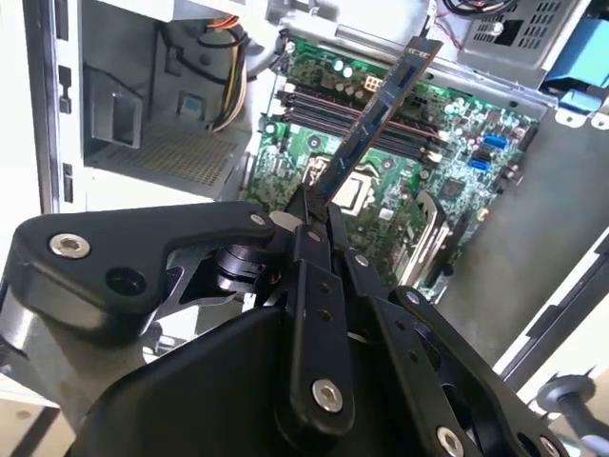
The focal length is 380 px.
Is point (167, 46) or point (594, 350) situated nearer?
point (167, 46)

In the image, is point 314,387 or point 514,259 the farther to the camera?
point 514,259

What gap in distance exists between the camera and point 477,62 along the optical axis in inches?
11.37

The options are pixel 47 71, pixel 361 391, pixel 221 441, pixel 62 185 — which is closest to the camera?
pixel 221 441

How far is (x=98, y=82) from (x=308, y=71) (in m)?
0.181

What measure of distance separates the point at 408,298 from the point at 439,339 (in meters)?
0.015

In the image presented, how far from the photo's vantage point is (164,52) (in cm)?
33.4

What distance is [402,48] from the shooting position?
0.331 meters

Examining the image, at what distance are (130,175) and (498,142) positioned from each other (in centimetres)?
31.6

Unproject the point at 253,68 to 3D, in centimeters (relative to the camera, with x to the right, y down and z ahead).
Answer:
(-4.5, -14.4, 33.7)

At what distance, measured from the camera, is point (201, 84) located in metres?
0.346

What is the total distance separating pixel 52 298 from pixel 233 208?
2.04 inches

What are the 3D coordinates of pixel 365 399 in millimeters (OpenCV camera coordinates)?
(12, 34, 73)

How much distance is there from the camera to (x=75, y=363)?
61 mm

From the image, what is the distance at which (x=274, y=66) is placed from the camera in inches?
12.78

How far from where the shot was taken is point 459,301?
0.408 meters

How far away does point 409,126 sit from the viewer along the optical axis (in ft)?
1.096

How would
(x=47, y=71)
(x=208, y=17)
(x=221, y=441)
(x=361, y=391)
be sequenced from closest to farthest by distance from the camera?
(x=221, y=441) < (x=361, y=391) < (x=47, y=71) < (x=208, y=17)

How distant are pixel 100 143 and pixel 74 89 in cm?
5.0

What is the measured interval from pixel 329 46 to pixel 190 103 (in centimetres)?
13.8

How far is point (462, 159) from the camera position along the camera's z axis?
0.364m

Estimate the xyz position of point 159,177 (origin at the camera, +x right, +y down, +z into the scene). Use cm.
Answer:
(-9.3, -3.2, 24.1)
